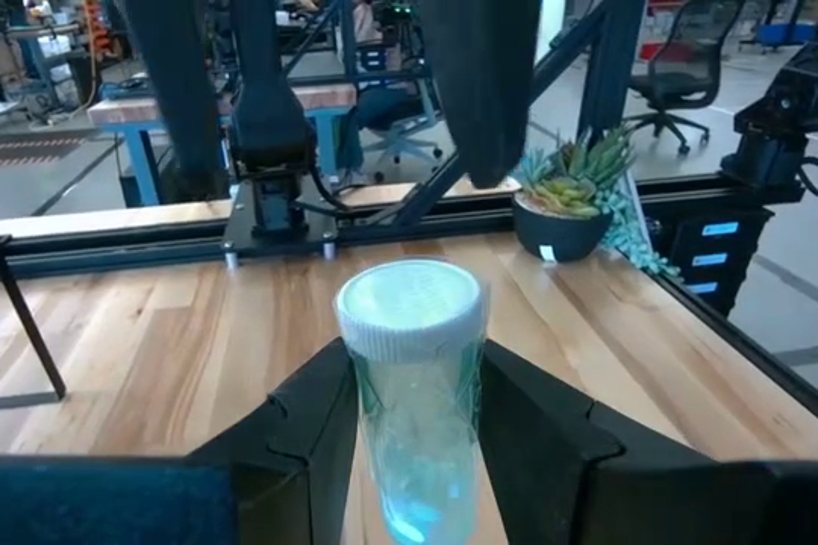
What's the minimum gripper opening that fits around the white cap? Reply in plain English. The real-world width of the white cap is close to 2.9 centimetres.
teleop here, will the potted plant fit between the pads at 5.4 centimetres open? nope
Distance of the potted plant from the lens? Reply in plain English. The potted plant lies at roughly 48.4 centimetres from the camera.
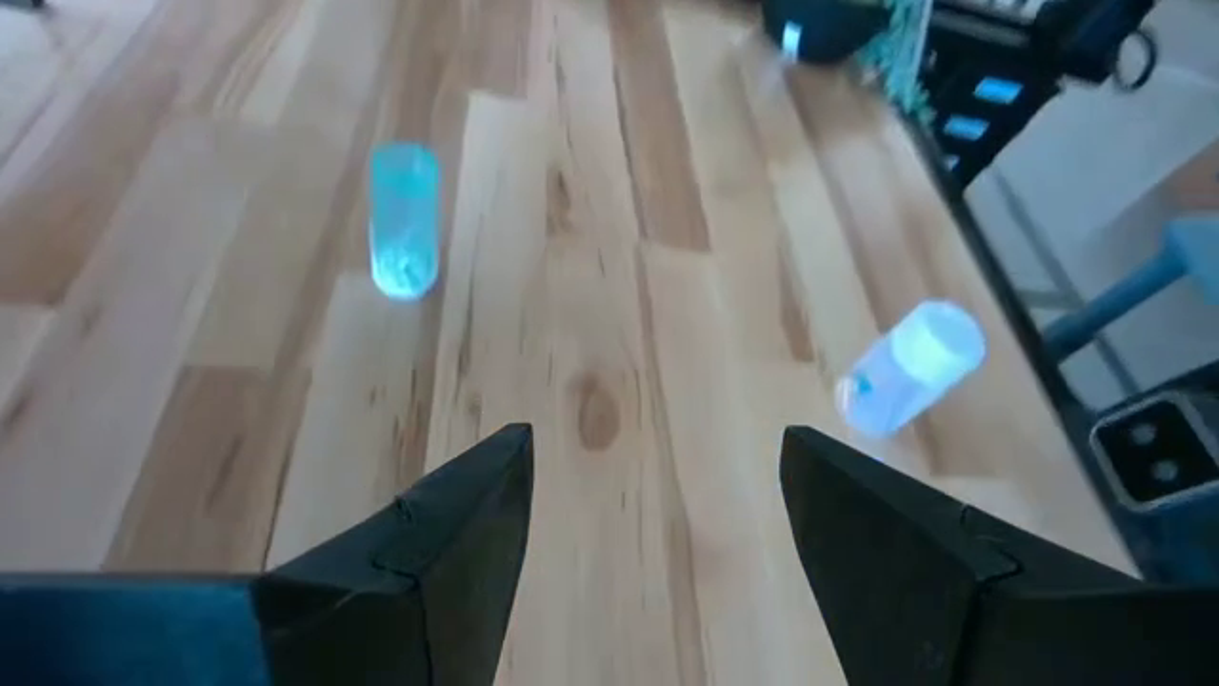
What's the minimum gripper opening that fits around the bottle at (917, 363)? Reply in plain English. The real-world width of the bottle at (917, 363) is close to 3.2 centimetres.
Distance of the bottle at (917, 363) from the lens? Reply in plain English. The bottle at (917, 363) lies at roughly 24.3 centimetres from the camera.
